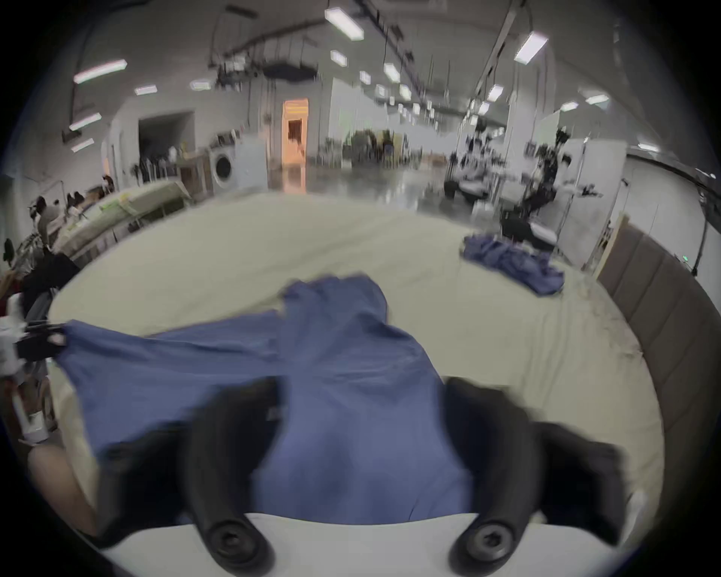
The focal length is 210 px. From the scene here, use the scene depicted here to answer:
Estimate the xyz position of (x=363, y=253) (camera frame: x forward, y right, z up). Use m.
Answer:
(0.483, 0.007, 0.080)

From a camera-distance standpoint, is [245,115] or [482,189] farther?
[245,115]

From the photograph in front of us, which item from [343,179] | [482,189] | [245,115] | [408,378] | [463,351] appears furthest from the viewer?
[245,115]

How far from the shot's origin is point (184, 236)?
51.1cm

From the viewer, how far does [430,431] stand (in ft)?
0.618

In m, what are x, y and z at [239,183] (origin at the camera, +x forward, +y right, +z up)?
(2.180, -1.508, 1.318)

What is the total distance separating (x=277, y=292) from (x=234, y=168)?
2.648 m

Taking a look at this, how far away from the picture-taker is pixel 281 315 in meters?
0.304

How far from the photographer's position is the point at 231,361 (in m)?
0.227

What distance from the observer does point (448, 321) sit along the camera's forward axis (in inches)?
13.05

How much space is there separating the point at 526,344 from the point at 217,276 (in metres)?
0.597

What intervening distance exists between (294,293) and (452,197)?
3854 mm

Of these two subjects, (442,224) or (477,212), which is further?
(477,212)

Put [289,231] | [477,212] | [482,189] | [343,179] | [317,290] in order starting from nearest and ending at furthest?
1. [317,290]
2. [289,231]
3. [477,212]
4. [482,189]
5. [343,179]

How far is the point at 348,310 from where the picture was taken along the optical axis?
0.323 meters

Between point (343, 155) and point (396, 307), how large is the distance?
6.958 m

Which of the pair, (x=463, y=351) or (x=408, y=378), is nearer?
(x=408, y=378)

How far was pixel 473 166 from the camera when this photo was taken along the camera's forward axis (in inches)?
117.86

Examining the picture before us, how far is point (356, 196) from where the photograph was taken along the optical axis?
9.699 ft

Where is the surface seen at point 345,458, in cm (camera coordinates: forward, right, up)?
(16.1, -1.4, -16.0)

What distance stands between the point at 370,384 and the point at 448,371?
107 millimetres

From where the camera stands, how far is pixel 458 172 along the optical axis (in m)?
3.207

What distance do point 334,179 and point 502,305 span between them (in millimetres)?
4320
